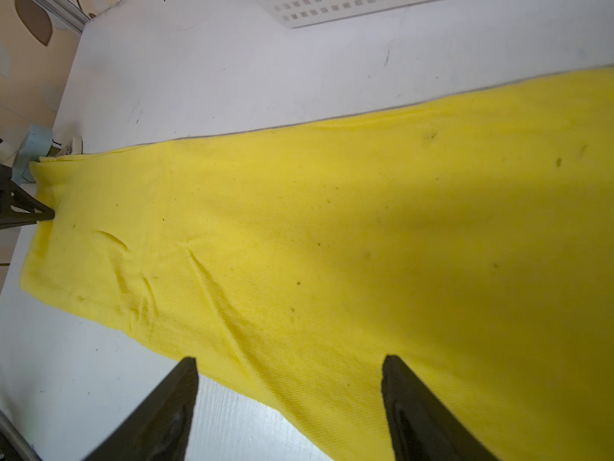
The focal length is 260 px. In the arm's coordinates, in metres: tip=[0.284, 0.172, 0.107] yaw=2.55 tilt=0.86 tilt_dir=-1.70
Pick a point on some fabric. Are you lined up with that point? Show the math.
Fabric: at (438, 232)
Spot straight below the gripper: (348, 345)
Gap right in the image ≈ 0.061 m
Gap up in the image ≈ 0.067 m
Image right, in the arm's axes = (cos(yaw), sin(yaw)) = (cos(2.55), sin(2.55)) = (-0.830, 0.558)
Image up, in the arm's axes = (-sin(yaw), cos(yaw)) = (-0.558, -0.830)
Move = gap right × image right + gap up × image up = 0.061 × (-0.830, 0.558) + 0.067 × (-0.558, -0.830) = (-0.088, -0.022) m
Target = tip + move = (0.284, 0.172) + (-0.088, -0.022) = (0.196, 0.150) m
Length of the move = √((-0.088)² + (-0.022)²) = 0.091 m
Lined up (within 0.02 m)? 0.091 ≥ 0.02, so no
